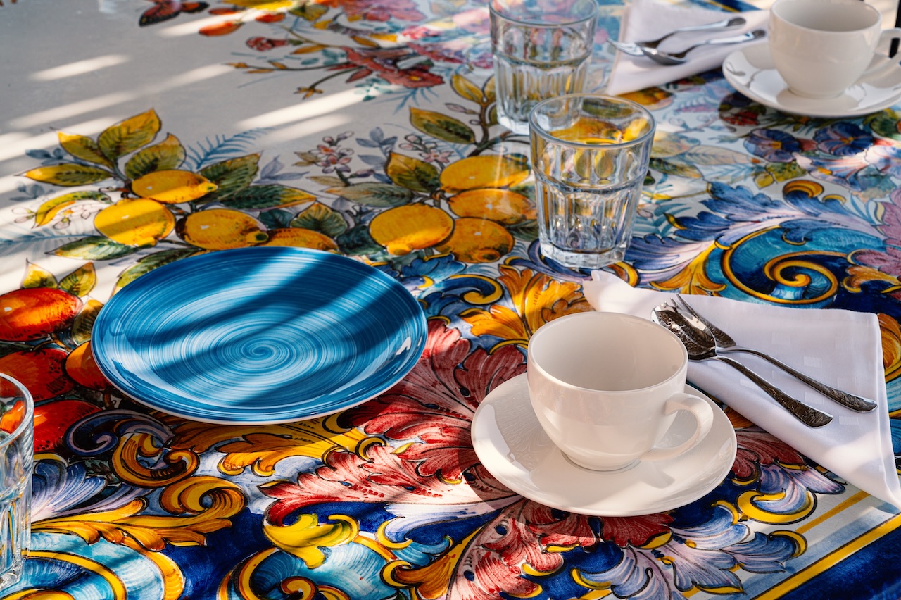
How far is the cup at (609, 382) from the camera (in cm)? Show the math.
Edges: (531, 402), (710, 404)
True span ≈ 10.0 cm
Apparent span = √((710 - 531)² + (404 - 402)²) = 179 px
Focal length ≈ 1750 px
Distance = focal length × true span / apparent span = 1750 × 10.0 / 179 = 97.8 cm
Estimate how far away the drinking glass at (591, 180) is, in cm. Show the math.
Edges: (589, 93), (589, 267)
True span ≈ 11.8 cm
Apparent span = 267 - 93 = 174 px
Distance = focal length × true span / apparent span = 1750 × 11.8 / 174 = 118.7 cm
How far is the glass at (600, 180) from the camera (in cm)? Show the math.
Edges: (592, 94), (592, 268)
True span ≈ 11.8 cm
Apparent span = 268 - 94 = 174 px
Distance = focal length × true span / apparent span = 1750 × 11.8 / 174 = 118.7 cm
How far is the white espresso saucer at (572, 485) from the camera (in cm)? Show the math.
Edges: (470, 437), (736, 455)
True span ≈ 15.2 cm
Apparent span = √((736 - 470)² + (455 - 437)²) = 267 px
Distance = focal length × true span / apparent span = 1750 × 15.2 / 267 = 99.6 cm
